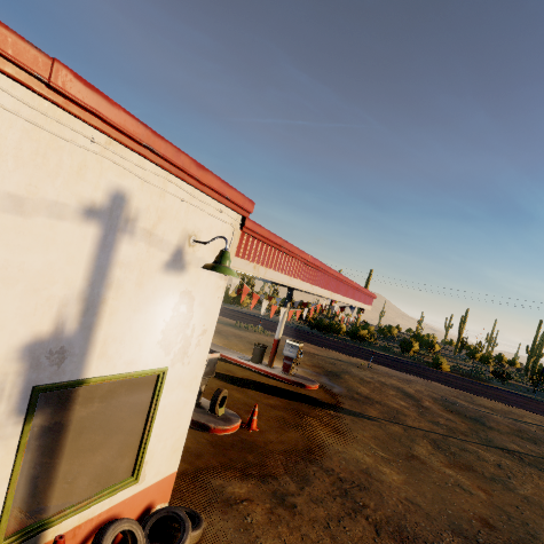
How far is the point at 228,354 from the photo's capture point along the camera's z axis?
56.7 feet

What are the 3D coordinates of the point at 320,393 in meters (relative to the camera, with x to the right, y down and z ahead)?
(2.08, 5.26, 15.23)

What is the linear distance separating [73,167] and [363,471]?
29.6ft

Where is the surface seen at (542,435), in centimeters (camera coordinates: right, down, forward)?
(1263, 767, 1594)

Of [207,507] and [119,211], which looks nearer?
[119,211]

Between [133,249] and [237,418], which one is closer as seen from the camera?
[133,249]

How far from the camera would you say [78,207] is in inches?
128

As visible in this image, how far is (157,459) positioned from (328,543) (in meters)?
3.25

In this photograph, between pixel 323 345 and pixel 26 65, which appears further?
pixel 323 345

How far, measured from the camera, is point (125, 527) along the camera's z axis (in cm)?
432

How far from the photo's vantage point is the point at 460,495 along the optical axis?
8631 mm

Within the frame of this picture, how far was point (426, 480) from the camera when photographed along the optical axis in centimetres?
907

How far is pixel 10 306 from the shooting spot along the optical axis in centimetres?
292

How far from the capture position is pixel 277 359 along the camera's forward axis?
1976cm

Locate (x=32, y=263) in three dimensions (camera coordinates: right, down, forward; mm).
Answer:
(-1889, -46, 3008)

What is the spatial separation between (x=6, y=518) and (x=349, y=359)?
76.6 feet

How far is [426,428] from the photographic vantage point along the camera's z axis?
13574 mm

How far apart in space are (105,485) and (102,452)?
1.64 ft

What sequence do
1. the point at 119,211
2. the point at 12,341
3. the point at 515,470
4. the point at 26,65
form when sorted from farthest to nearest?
the point at 515,470 > the point at 119,211 > the point at 12,341 > the point at 26,65

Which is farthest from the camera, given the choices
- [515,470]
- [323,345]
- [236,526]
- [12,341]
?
[323,345]

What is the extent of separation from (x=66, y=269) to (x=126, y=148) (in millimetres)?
1238

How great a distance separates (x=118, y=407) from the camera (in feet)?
13.8

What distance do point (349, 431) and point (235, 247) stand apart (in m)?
8.69
